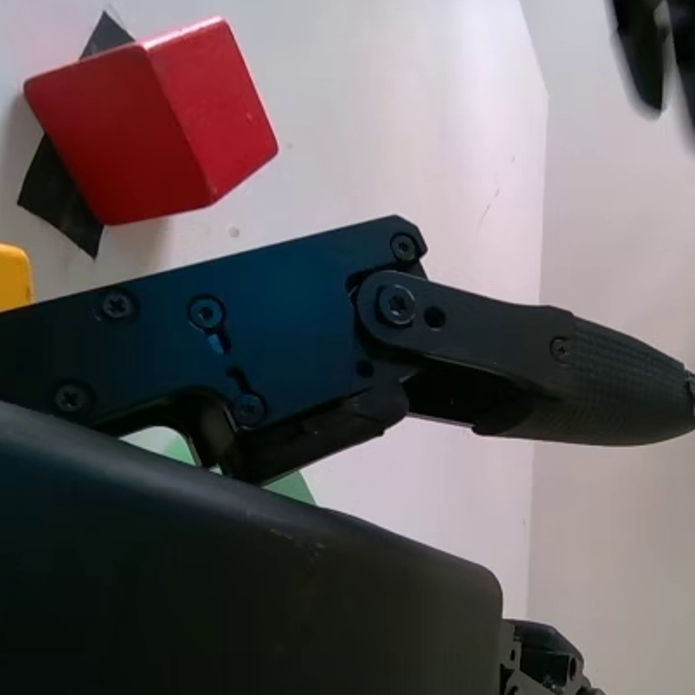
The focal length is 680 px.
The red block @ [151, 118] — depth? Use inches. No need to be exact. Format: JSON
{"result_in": 8}
